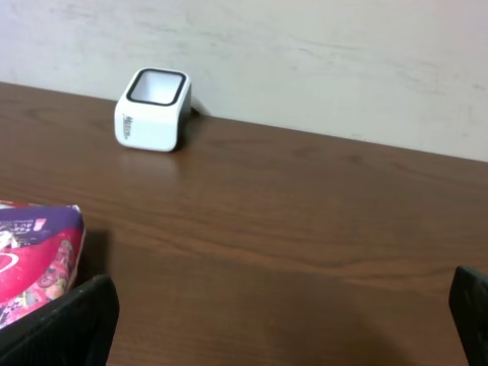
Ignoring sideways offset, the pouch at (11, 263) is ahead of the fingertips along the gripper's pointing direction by 9.7 cm.
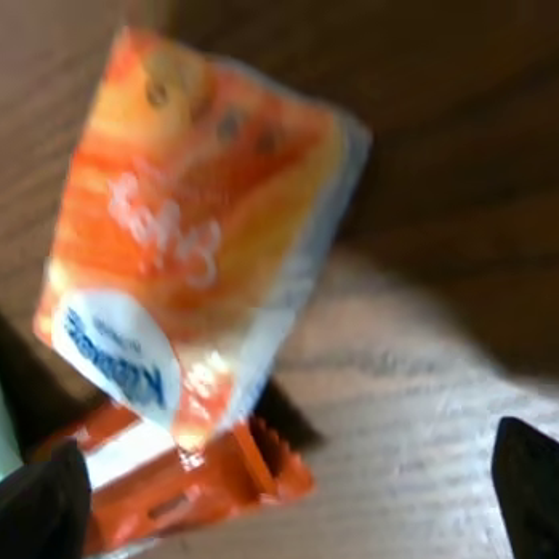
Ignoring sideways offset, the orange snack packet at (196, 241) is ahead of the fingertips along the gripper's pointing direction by 2.1 cm.
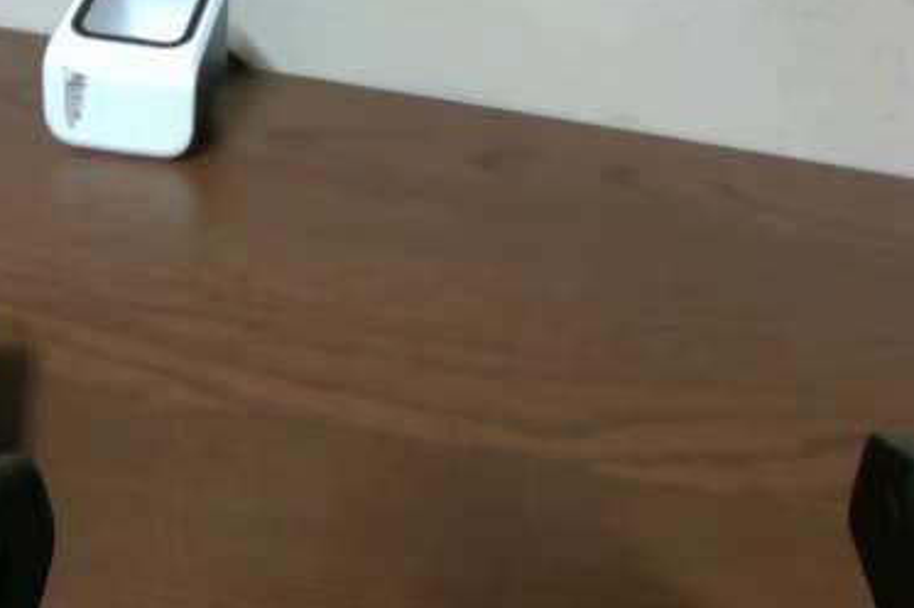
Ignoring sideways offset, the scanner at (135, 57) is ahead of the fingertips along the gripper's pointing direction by 37.9 cm.
